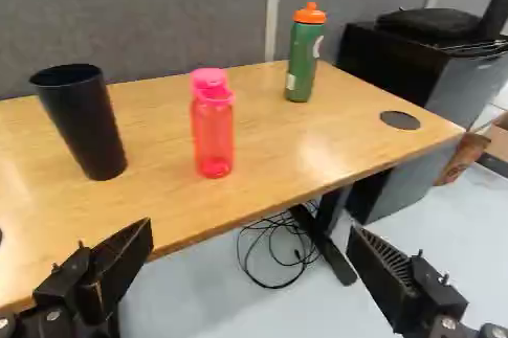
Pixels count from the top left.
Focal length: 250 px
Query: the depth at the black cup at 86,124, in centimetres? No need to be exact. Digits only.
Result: 35
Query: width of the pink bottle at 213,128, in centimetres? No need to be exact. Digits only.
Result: 6
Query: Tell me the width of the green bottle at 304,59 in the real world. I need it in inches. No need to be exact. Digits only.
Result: 3
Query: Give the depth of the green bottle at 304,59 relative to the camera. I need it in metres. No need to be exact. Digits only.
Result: 0.60
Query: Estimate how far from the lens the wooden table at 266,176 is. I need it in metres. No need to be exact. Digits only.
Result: 0.45
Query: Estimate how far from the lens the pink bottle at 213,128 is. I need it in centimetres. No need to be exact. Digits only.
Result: 37
